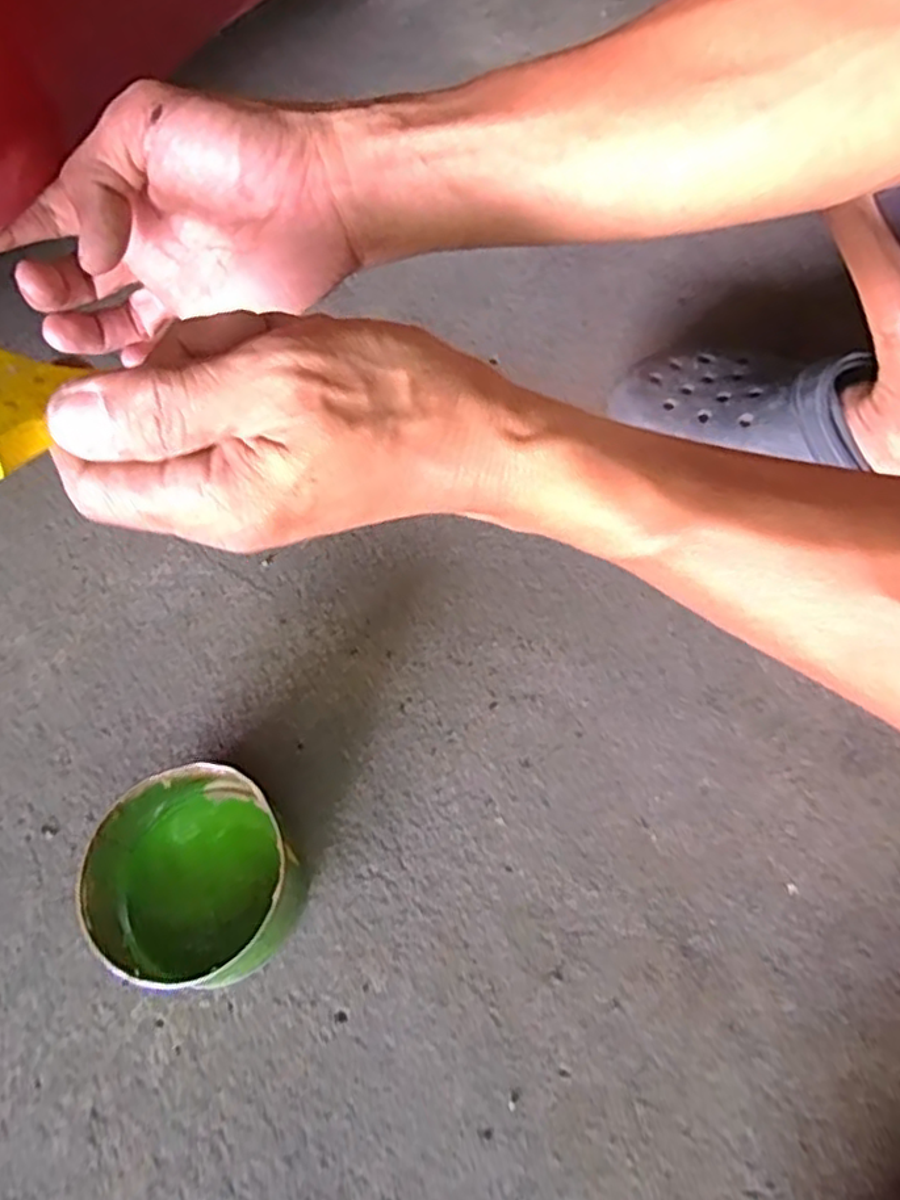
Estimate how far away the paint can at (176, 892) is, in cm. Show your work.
Endpoints: (195, 762), (195, 990)
Actual size ~ 12.0 cm
Size in the image = 990 - 762 = 228 px
Focal length ~ 770 px
Depth = focal length * actual size / size in the image = 770 * 12.0 / 228 = 40.5 cm
